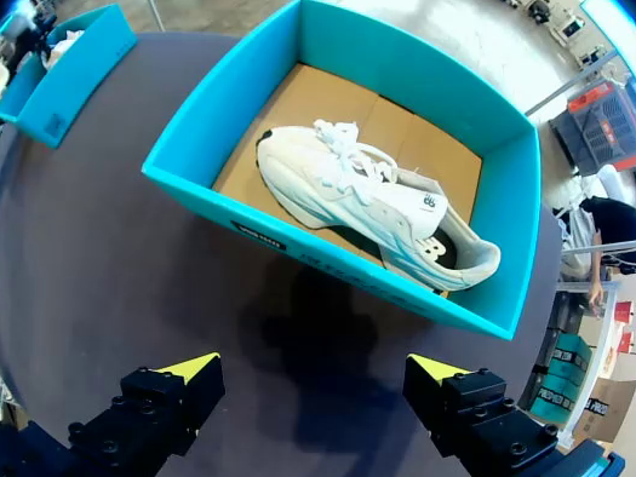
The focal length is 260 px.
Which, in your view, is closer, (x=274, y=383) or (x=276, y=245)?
(x=276, y=245)

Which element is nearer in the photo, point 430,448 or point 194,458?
point 194,458

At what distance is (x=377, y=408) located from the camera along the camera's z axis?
0.954 feet

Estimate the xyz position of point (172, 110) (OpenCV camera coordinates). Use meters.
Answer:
(-0.227, -0.210, 0.321)

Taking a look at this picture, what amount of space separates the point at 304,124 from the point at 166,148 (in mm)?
208

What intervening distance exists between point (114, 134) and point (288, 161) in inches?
13.06

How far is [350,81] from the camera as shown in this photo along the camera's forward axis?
0.356 m

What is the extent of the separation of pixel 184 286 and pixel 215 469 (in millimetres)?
291

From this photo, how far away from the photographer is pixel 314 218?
282 mm

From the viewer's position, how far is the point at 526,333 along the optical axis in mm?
343

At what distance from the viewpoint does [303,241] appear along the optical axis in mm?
174

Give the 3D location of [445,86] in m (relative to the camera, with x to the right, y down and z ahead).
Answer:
(0.175, -0.217, 0.278)

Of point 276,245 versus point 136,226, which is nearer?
point 276,245

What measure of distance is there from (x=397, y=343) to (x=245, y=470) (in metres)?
0.303

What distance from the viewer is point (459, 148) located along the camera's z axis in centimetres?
36.5

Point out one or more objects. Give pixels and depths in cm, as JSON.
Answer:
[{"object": "white shoe", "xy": [377, 205], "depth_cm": 21.9}]

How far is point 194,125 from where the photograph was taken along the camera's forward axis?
0.663 feet

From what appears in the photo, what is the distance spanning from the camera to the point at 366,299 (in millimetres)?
312
